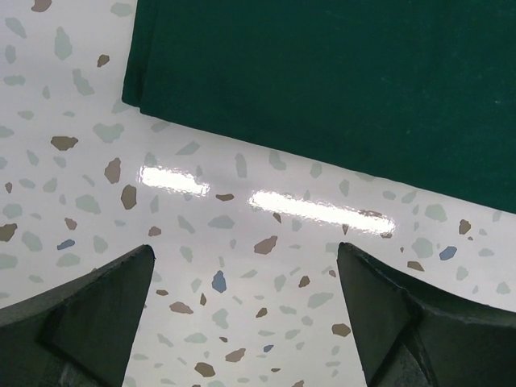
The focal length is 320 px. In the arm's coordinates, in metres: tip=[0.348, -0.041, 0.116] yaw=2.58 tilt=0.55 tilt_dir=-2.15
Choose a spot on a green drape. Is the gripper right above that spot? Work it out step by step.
Green drape: at (395, 89)
Spot straight below the gripper: (249, 189)
Error right in the image ≈ 0.105 m
Error up in the image ≈ 0.075 m
Image right, in the arm's axes = (cos(yaw), sin(yaw)) = (cos(2.58), sin(2.58)) = (-0.846, 0.533)
Image up, in the arm's axes = (-sin(yaw), cos(yaw)) = (-0.533, -0.846)
Move = error right * image right + error up * image up = 0.105 * (-0.846, 0.533) + 0.075 * (-0.533, -0.846) = (-0.129, -0.007) m
New position = tip + move = (0.348, -0.041) + (-0.129, -0.007) = (0.219, -0.048) m
Distance to move = sqrt((-0.129)^2 + (-0.007)^2) = 0.129 m
Lined up (within 0.02 m)? 0.129 >= 0.02, so no
